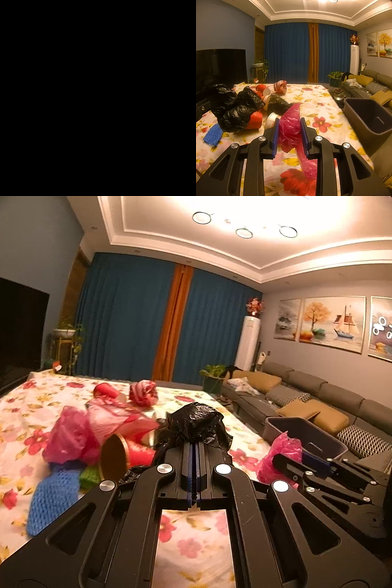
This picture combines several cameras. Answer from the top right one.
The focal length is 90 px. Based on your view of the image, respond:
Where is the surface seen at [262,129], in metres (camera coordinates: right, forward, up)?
(-0.098, 0.271, -0.100)

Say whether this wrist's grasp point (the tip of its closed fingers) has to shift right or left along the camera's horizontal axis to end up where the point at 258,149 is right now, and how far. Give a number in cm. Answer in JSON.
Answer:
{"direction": "left", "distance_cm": 2.4}

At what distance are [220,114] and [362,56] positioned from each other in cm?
382.2

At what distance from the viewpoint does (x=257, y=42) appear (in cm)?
250.0

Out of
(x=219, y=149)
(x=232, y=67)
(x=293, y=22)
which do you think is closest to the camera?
(x=219, y=149)

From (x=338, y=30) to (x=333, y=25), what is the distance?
28.9 centimetres

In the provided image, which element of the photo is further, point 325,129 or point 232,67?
point 232,67

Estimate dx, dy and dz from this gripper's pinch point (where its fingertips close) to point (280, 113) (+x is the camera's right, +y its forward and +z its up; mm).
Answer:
(-42, 193, -15)

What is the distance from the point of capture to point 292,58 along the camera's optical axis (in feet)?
10.259

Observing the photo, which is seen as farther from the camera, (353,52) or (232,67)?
(353,52)

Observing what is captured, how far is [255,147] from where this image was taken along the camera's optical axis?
0.215 ft

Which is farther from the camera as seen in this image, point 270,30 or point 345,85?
point 270,30

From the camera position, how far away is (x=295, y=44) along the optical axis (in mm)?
2925

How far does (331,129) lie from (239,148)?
27.9 centimetres

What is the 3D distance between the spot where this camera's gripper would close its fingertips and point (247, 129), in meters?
0.205

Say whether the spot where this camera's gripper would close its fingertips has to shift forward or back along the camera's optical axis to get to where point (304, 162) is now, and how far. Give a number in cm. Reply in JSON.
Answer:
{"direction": "back", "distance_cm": 2.0}

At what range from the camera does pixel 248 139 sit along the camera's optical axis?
0.226 m

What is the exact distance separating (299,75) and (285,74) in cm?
53.2

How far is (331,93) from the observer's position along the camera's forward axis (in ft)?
4.056

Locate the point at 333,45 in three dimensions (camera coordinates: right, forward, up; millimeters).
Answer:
(1422, 2756, 1878)

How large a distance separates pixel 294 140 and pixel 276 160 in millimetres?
117

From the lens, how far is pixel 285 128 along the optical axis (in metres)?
0.112

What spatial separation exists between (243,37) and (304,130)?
254.6 centimetres

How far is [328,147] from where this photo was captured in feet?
0.207

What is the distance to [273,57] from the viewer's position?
315.8cm

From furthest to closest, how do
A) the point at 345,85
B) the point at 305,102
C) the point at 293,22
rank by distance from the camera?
1. the point at 293,22
2. the point at 345,85
3. the point at 305,102

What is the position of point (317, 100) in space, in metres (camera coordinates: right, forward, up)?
(0.125, 0.477, -0.013)
